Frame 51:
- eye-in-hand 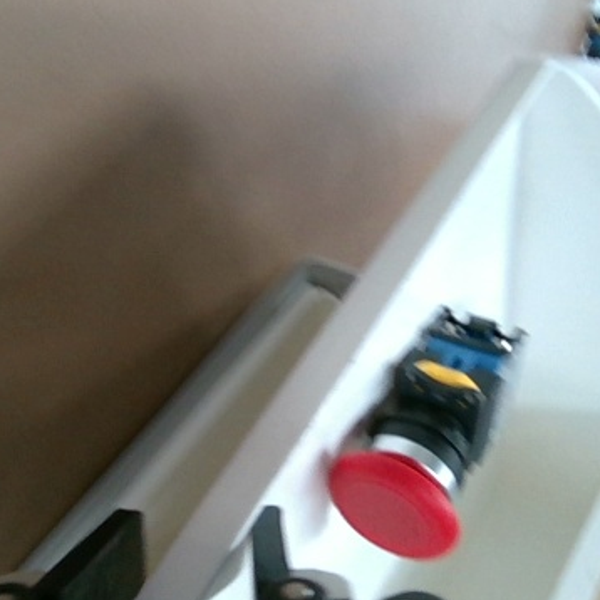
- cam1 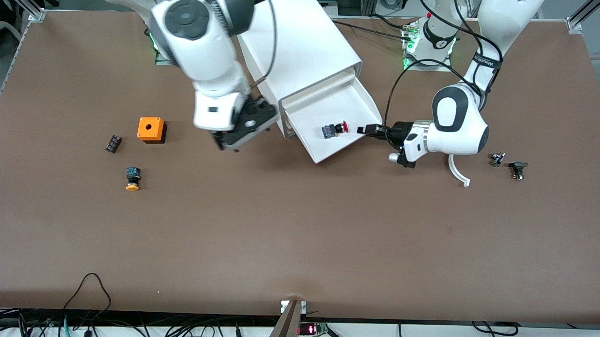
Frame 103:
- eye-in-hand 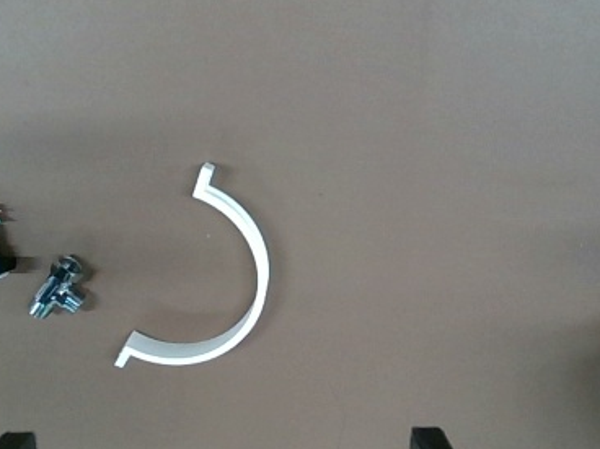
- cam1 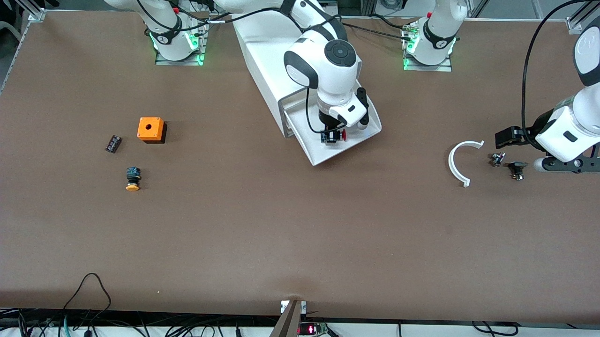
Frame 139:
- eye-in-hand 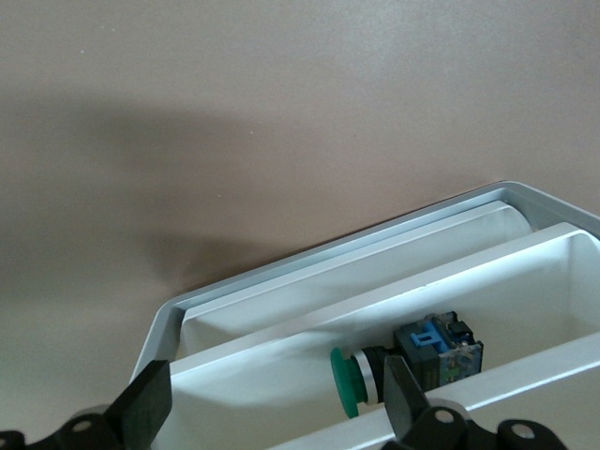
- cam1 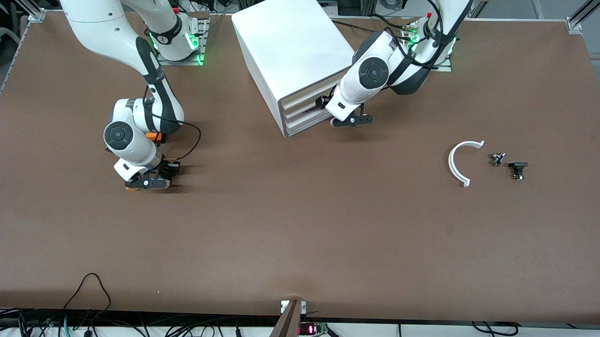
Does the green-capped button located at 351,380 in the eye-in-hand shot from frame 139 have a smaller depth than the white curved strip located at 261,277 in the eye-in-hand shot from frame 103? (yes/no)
yes

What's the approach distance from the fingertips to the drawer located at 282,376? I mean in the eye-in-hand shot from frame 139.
39 mm

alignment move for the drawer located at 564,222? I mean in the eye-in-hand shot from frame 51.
right by 147 mm; up by 83 mm

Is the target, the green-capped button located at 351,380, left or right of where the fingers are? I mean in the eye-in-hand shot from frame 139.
right

